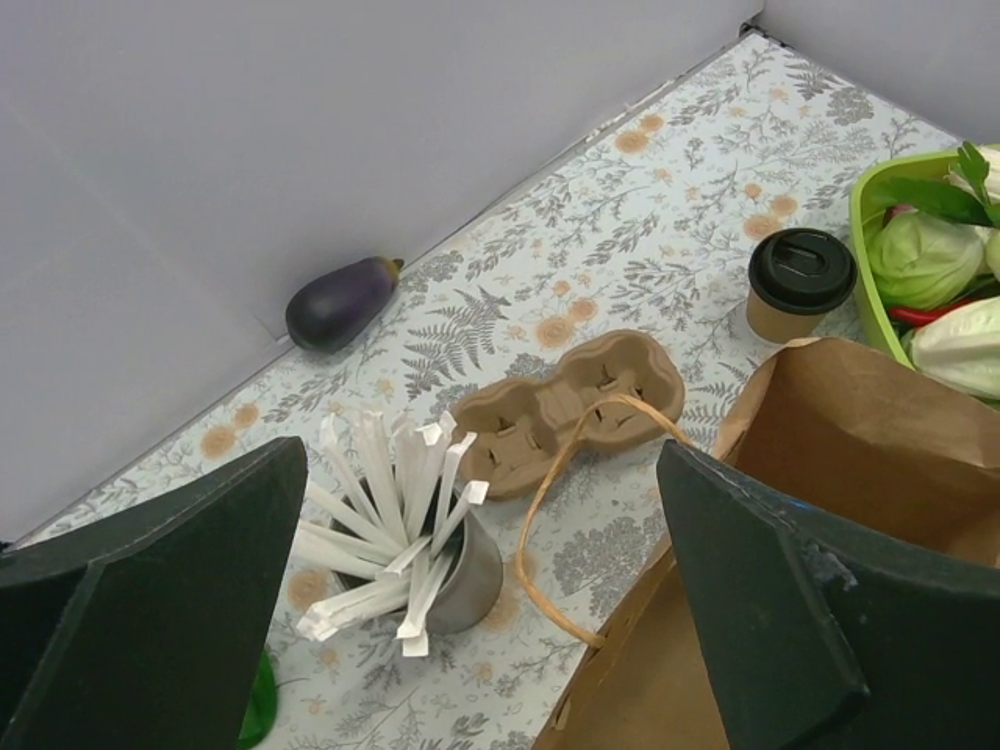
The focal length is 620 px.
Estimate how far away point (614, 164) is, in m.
0.757
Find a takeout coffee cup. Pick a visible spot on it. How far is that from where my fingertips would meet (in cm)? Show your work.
Where the fingertips would meet: pixel (482, 455), depth ≈ 14.9 cm
Takeout coffee cup: pixel (803, 272), depth ≈ 52.9 cm
Ahead = object depth − fingertip depth = 52.9 − 14.9 = 38.0 cm
Right of the fingertips ≈ 27.6 cm
Down from the fingertips ≈ -11.2 cm
Total distance = √(ahead² + right² + down²) = √(38.0² + 27.6² + (-11.2)²) = 48.3 cm
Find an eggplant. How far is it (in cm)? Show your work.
Position in the image: (335, 305)
Edge pixels: (297, 343), (382, 258)
Span in pixels = √((382 − 297)² + (343 − 258)²) = 120 px
Actual span ≈ 13.3 cm
Distance = focal length × actual span / span in pixels = 620 × 13.3 / 120 = 68.7 cm
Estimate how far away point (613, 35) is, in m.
0.708
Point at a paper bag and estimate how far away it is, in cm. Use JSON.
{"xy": [835, 425], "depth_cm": 31.1}
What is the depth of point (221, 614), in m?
0.104
